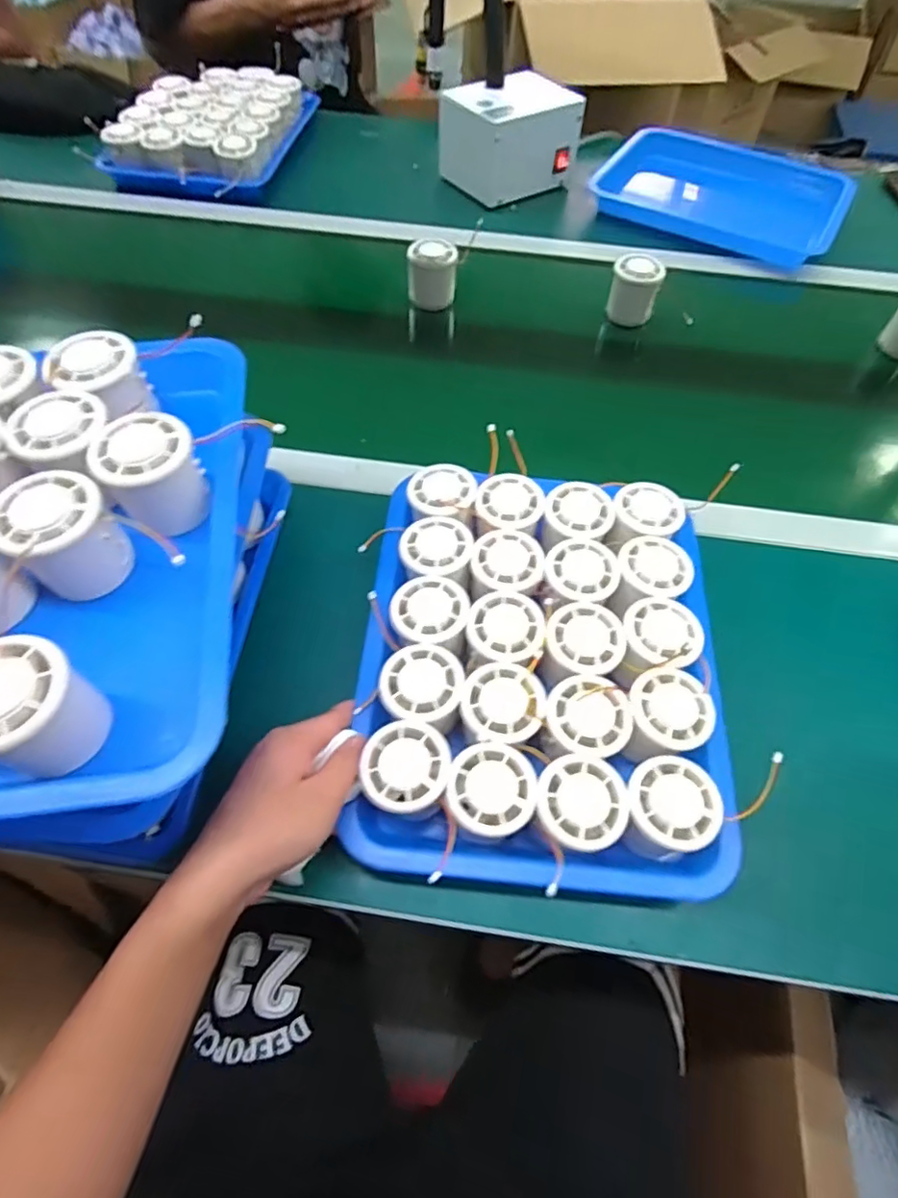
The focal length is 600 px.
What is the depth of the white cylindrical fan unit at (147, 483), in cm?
37.4
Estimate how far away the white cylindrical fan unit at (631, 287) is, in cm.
71.8
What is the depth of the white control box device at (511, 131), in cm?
85.4
